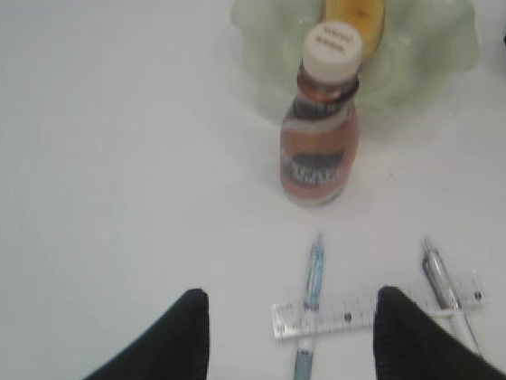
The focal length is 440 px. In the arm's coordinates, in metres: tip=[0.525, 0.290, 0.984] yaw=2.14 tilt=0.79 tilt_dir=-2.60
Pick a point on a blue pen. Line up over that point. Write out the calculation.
Blue pen: pixel (305, 348)
Going straight down, the gripper lands at: (278, 373)
Offset right in the picture ≈ 0.020 m
Offset up in the picture ≈ 0.016 m
Picture right, in the arm's axes = (cos(yaw), sin(yaw)) = (cos(2.14), sin(2.14)) = (-0.539, 0.842)
Picture up, in the arm's axes = (-sin(yaw), cos(yaw)) = (-0.842, -0.539)
Move = offset right × picture right + offset up × picture up = 0.020 × (-0.539, 0.842) + 0.016 × (-0.842, -0.539) = (-0.024, 0.008) m
Goal = tip + move = (0.525, 0.290) + (-0.024, 0.008) = (0.501, 0.298) m
Length of the move = √((-0.024)² + 0.008²) = 0.025 m
Lined up already (within 0.02 m)? 0.025 ≥ 0.02, so no
